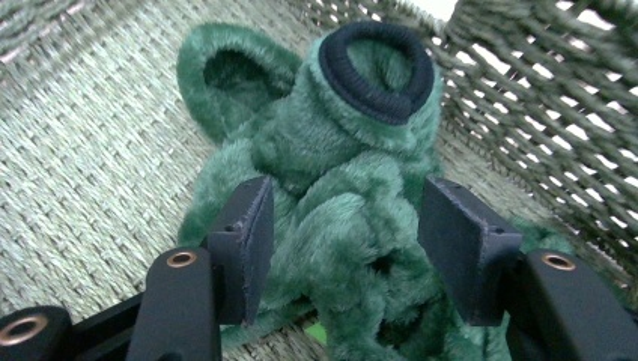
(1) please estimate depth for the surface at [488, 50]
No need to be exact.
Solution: 13 cm.
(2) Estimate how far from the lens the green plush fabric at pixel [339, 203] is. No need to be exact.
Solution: 13 cm.
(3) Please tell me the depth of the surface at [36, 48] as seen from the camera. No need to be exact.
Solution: 23 cm.
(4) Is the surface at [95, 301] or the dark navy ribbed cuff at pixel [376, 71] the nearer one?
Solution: The dark navy ribbed cuff at pixel [376, 71].
